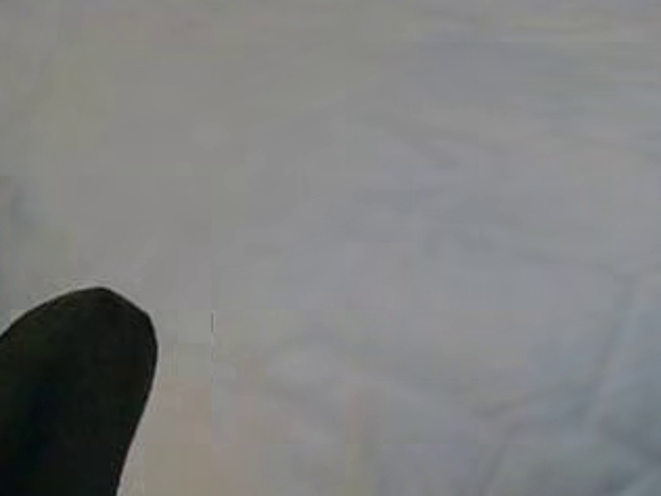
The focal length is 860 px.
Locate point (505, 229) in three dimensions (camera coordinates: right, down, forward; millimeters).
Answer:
(93, -9, 453)

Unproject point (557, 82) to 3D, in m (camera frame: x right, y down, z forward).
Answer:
(0.153, -0.110, 0.577)

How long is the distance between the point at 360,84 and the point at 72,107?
0.682 ft

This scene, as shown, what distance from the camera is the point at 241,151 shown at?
1.772ft

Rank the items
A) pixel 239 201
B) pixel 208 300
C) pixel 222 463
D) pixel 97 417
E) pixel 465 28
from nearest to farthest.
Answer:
pixel 97 417 < pixel 222 463 < pixel 208 300 < pixel 239 201 < pixel 465 28

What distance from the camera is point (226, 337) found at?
1.327 ft

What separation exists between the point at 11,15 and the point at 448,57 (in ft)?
1.416

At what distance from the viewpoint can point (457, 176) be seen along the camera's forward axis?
1.627 ft

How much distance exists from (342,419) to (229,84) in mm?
326

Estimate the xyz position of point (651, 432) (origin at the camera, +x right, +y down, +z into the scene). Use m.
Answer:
(0.146, 0.084, 0.383)

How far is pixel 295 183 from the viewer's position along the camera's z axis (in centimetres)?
50.4

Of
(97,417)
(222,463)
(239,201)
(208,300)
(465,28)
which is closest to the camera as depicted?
(97,417)

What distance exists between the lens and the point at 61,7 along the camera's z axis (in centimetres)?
80.9

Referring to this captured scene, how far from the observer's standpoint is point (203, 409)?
377 mm

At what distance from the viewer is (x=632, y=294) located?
413 mm

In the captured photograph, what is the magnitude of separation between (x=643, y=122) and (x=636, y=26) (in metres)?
0.142

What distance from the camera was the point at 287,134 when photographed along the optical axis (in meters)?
0.553

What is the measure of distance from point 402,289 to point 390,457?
0.292 ft

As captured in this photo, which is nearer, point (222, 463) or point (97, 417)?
point (97, 417)

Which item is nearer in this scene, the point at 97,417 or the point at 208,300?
the point at 97,417

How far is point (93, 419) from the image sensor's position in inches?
3.31

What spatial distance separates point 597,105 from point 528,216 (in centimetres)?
13.0

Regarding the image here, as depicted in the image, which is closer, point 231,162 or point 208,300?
point 208,300
